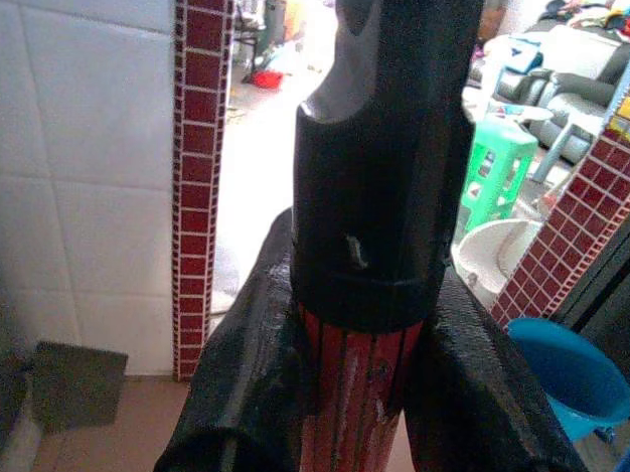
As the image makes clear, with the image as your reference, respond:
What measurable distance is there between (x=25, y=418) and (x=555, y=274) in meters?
1.201

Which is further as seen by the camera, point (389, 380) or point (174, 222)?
point (174, 222)

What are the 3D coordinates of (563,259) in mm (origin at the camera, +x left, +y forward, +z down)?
(-626, 1024, 58)

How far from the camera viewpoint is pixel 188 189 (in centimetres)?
65.8

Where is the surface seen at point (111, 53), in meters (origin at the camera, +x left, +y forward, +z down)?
(0.270, 0.543, -0.242)

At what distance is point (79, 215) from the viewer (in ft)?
2.202

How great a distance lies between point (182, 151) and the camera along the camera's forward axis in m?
0.620

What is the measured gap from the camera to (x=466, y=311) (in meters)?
0.064

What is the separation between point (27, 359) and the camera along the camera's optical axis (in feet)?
2.661

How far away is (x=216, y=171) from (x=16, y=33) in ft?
0.979

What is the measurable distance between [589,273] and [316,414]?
3.686 ft

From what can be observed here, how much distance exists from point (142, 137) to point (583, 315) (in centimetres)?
111.4

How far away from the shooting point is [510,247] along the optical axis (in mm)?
1472

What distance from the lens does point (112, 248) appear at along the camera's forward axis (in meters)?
0.715

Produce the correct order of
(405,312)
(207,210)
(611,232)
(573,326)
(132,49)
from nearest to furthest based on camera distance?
1. (405,312)
2. (132,49)
3. (207,210)
4. (611,232)
5. (573,326)

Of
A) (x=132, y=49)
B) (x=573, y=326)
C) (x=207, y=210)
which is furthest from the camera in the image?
(x=573, y=326)

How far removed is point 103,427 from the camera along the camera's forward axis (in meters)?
0.820

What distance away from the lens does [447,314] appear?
0.063 meters

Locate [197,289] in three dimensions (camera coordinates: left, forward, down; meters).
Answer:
(0.222, 0.779, 0.101)

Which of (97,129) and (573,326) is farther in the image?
(573,326)

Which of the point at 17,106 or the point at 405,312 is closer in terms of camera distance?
the point at 405,312

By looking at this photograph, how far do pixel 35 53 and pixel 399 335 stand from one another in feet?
2.143

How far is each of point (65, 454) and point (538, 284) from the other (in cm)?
114.5
